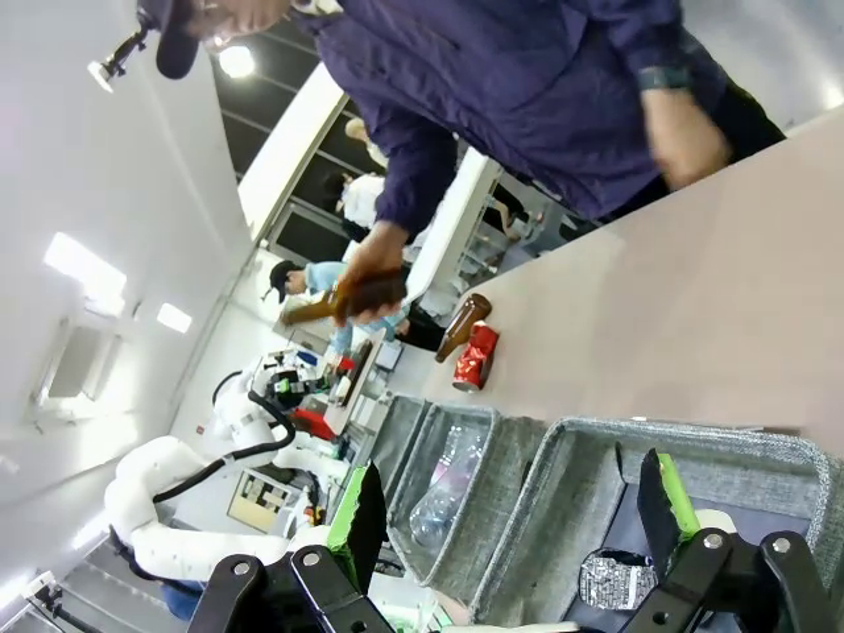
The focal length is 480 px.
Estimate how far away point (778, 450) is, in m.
0.193
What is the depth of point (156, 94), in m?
2.241
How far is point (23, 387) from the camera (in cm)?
202.6
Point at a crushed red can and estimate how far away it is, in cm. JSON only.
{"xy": [472, 368], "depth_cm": 82.0}
